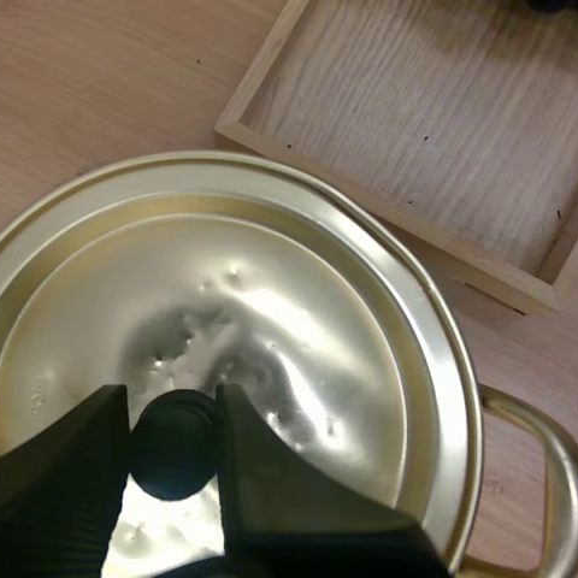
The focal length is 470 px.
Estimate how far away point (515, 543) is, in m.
0.200
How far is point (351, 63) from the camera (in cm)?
21.4
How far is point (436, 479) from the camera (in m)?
0.135
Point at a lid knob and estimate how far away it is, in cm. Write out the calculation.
Location: (175, 455)
Edge pixels: (174, 390), (174, 501)
Size in the image = 501 − 390 = 111 px
Actual size ≈ 2.8 cm
Depth = focal length × actual size / size in the image = 470 × 2.8 / 111 = 11.9 cm
